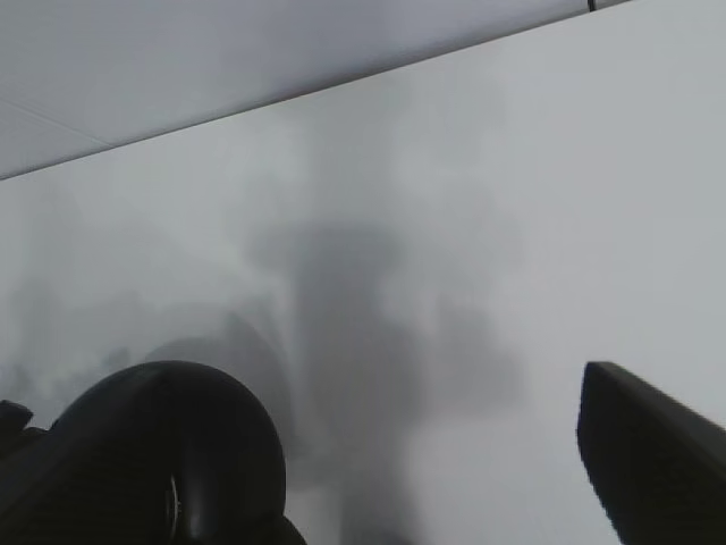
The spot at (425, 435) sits 35 centimeters from the camera.
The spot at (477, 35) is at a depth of 40 centimeters.
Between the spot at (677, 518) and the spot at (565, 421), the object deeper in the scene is the spot at (565, 421).
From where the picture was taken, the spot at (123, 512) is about 10 centimeters away.
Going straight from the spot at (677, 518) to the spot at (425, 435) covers 28 centimeters.
